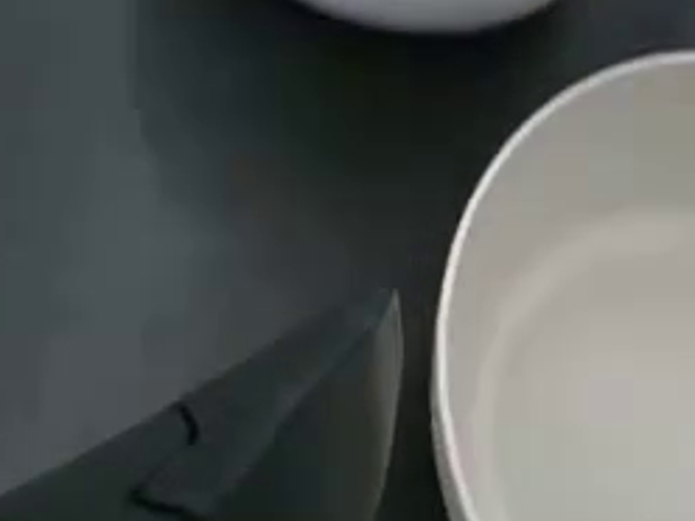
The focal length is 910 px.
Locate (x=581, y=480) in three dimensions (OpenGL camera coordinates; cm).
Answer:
(5.8, -5.5, -22.4)

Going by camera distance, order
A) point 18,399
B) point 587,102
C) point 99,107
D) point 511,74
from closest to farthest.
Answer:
point 587,102
point 18,399
point 99,107
point 511,74

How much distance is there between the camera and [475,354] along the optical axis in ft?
0.71

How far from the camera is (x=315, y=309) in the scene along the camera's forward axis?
0.779ft

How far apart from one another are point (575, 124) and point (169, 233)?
105mm

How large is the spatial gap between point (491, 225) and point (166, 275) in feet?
0.28

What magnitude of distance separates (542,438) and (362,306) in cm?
13.9

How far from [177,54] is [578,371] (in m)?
0.14

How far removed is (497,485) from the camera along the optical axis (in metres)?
0.22

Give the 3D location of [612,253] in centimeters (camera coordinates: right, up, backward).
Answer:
(7.3, 0.1, -24.3)

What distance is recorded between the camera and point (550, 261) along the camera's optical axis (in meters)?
0.23

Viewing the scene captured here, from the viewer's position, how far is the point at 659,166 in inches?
8.88

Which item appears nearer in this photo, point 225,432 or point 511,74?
point 225,432

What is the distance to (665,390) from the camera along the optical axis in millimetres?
236

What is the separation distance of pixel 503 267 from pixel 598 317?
0.133 feet

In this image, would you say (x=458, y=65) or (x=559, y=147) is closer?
(x=559, y=147)

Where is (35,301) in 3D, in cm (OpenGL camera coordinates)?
(-6.9, -0.8, -22.9)

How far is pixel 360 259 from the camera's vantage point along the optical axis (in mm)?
244

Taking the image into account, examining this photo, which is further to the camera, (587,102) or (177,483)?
(587,102)

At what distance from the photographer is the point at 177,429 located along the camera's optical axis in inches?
2.98

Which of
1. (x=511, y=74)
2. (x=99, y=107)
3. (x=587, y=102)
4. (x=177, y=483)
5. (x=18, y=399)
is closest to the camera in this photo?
(x=177, y=483)

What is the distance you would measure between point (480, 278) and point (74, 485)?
0.14 metres

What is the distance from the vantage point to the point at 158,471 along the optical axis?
0.07 m
